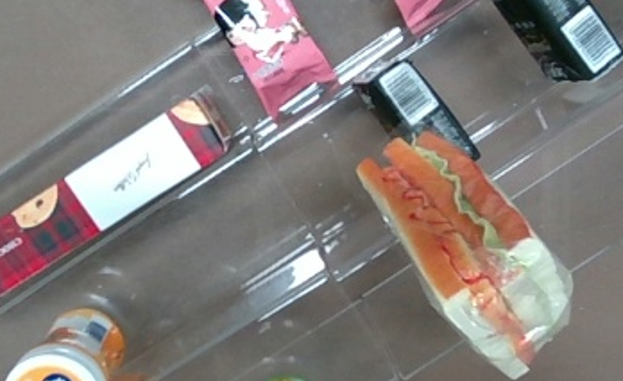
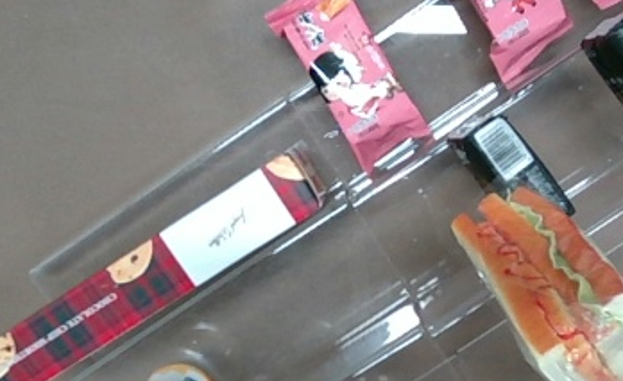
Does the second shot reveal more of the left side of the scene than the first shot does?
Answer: yes
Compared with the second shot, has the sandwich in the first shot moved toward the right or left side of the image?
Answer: left
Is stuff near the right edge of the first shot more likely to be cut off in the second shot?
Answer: yes
